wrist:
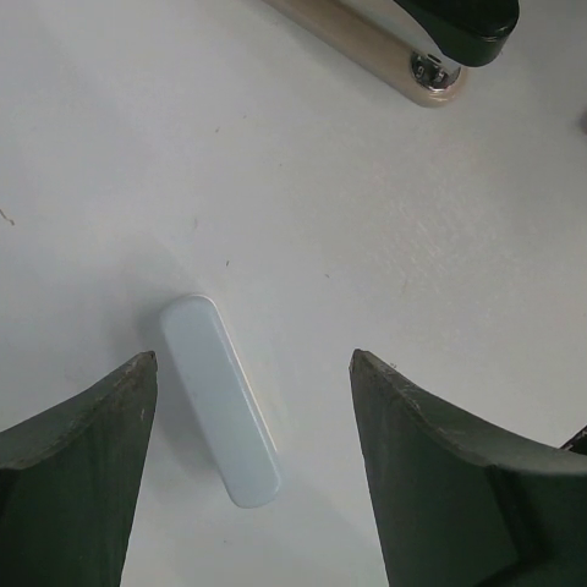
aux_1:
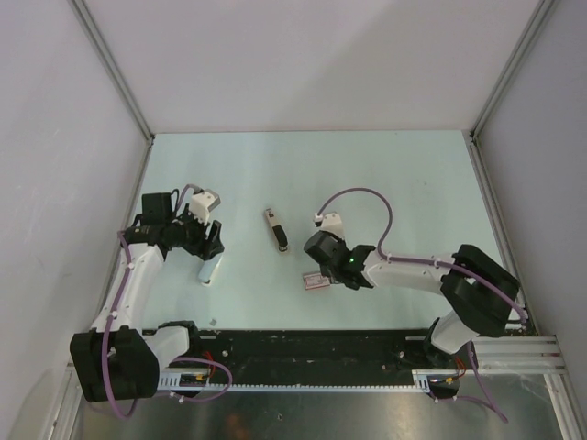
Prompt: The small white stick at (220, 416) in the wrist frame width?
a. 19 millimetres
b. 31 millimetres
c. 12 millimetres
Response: b.

